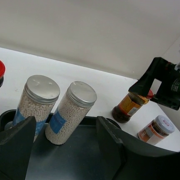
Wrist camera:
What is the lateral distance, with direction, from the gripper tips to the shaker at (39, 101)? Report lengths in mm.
left: 43 mm
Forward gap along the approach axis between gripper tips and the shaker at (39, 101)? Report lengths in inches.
about 3.0 in
